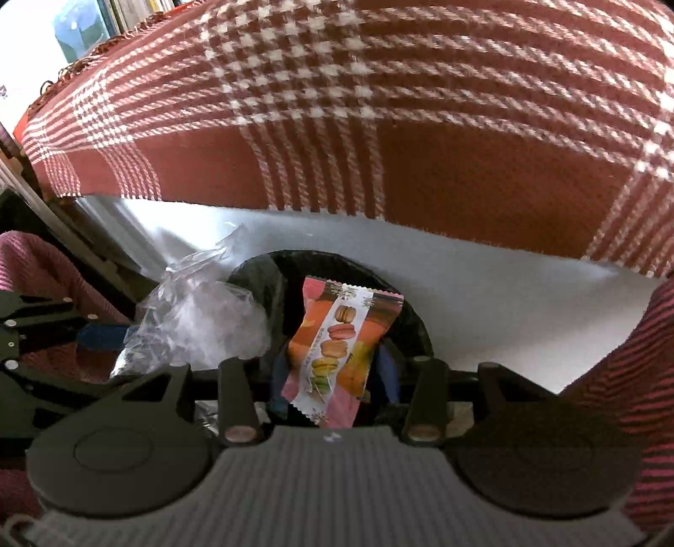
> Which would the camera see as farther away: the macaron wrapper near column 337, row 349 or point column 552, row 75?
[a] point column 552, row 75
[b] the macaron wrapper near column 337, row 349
[b]
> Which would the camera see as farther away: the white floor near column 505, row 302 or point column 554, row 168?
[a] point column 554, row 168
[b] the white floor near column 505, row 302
[b]
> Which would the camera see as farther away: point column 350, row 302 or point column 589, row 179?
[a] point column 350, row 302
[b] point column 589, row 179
[a]
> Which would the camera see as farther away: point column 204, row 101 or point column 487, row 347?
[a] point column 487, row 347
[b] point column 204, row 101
[a]
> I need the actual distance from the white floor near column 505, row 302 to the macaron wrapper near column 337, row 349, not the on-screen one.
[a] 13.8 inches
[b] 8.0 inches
[b]
